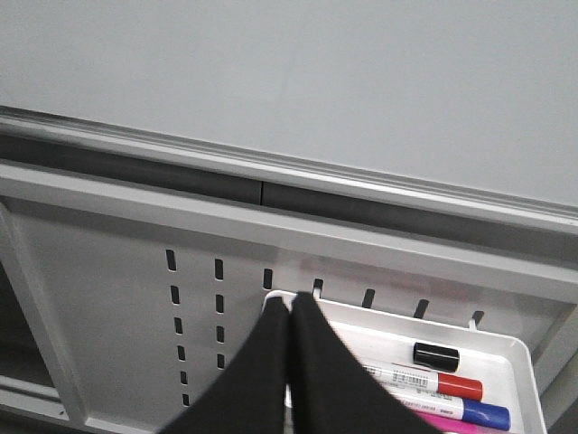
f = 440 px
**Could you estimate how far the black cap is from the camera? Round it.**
34 cm

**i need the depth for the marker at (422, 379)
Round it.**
32 cm

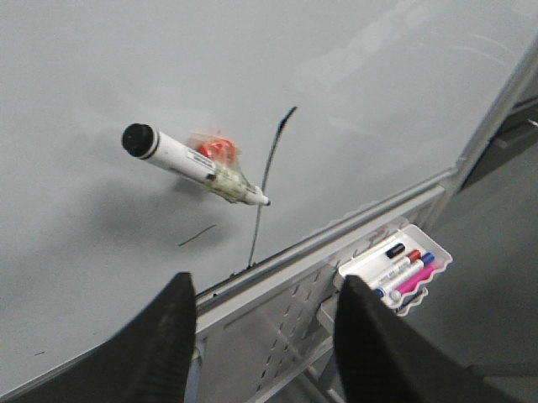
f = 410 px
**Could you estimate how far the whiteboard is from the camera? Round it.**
34 cm

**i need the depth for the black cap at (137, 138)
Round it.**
18 cm

